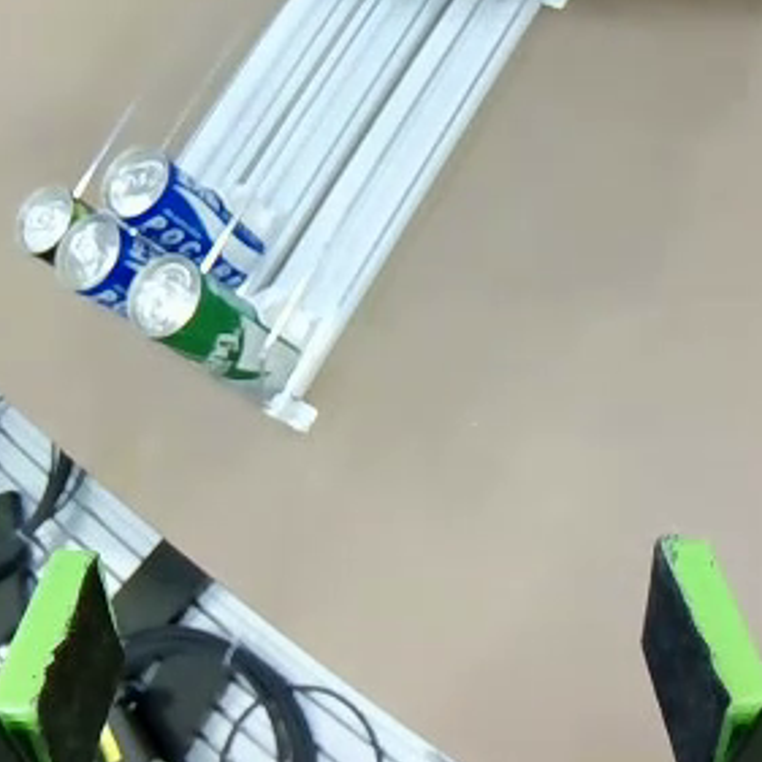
**How wide is the green can located at 180,310 where the fingers would close on it? Tell me briefly.**
About 49 mm.

**Estimate the camera's range to the Pepsi can located at 169,210. Answer in a sentence.**
The camera is 613 mm from the Pepsi can located at 169,210.

**At what distance from the camera does the green can located at 180,310 appear? Tell me briefly.**
About 558 mm from the camera.

